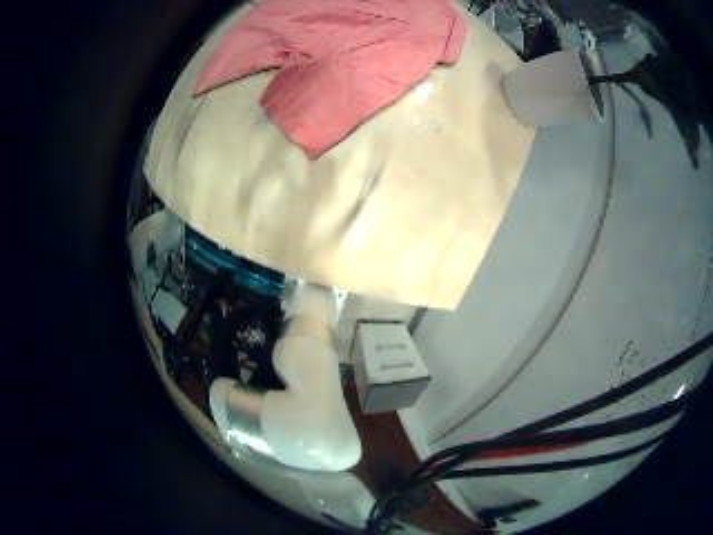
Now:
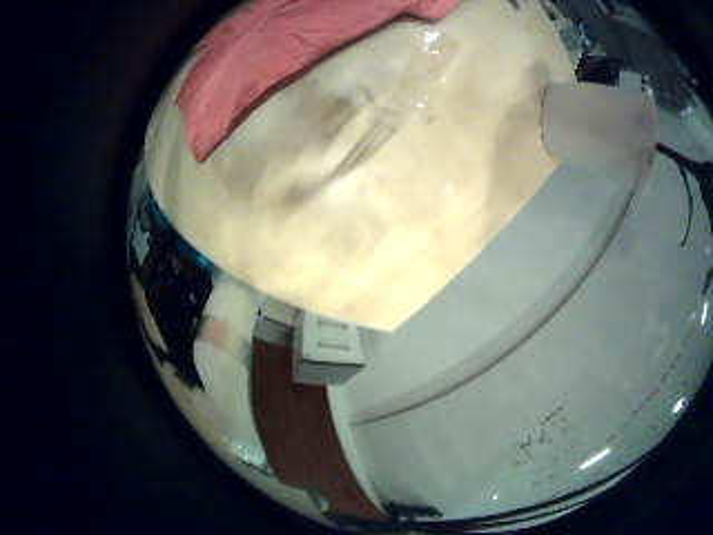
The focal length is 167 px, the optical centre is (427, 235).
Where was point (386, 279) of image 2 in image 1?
[440, 254]
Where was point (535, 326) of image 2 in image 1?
[578, 278]
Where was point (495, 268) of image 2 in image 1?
[524, 242]
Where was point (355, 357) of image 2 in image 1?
[420, 372]
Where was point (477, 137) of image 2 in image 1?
[470, 131]
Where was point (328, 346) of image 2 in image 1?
[392, 367]
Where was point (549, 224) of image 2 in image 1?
[555, 186]
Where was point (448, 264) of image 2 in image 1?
[483, 232]
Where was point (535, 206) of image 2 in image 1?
[538, 176]
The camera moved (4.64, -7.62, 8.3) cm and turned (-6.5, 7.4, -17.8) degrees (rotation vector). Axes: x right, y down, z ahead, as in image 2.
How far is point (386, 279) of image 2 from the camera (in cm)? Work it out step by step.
Match in image 1: (440, 254)
Lens distortion: small
Corrected for the turn = (440, 254) rotated by (6.5, -7.4, 17.8) degrees = (415, 235)
Disparity in y = 235 - 279 = -44 px
Pixels from centre = 235 - 235 = 0 px
Depth = (focal length * move down - pixels from centre * move ahead) / disparity = (167 * (-7.62) - 0 * 8.3) / (-44) = (-1272.54 - 0) / (-44) = -1272.54 / (-44) = 28.9 cm
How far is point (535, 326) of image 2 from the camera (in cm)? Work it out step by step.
Match in image 1: (578, 278)
Lens distortion: too large to triangulate
Depth by eye ~ 53.4 cm
